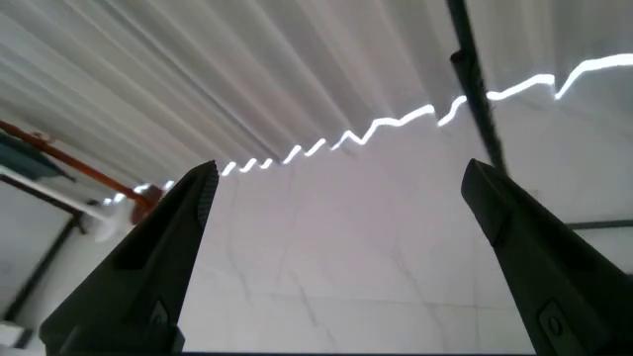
> i need the depth for the spot at (461, 279)
About 1.011 m.
> How far do you reckon the spot at (315, 119) is from the spot at (62, 106)?
About 1.500 m.
> At what distance from the camera does the spot at (555, 93) appear?
About 1.161 m.
> Nearer to camera: the spot at (315, 119), or the spot at (140, 202)?
The spot at (315, 119).
> Please identify which of the spot at (62, 106) and the spot at (431, 33) is nearest the camera.
The spot at (431, 33).
> is the spot at (561, 140) closer than 3 m to the camera
Yes.
